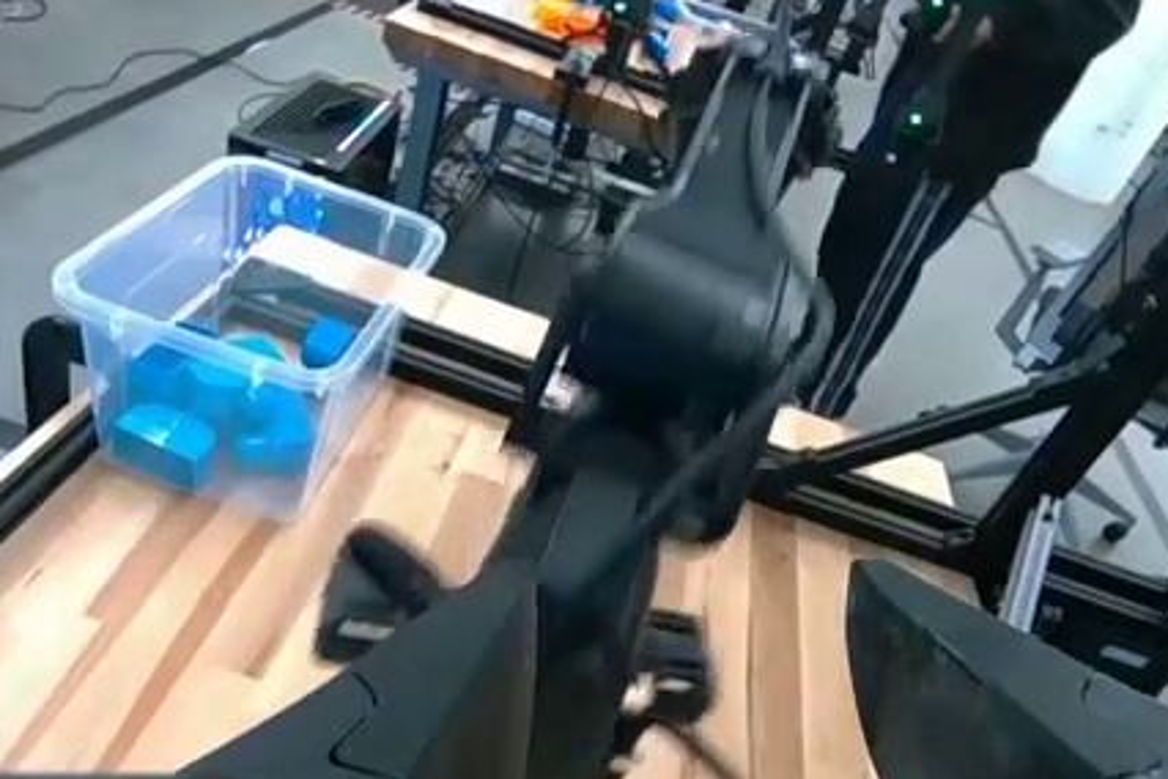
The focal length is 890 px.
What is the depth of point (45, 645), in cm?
50.7
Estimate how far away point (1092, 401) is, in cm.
72.1
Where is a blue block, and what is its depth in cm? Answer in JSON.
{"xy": [160, 440], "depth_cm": 59.9}
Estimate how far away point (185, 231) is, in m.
0.651
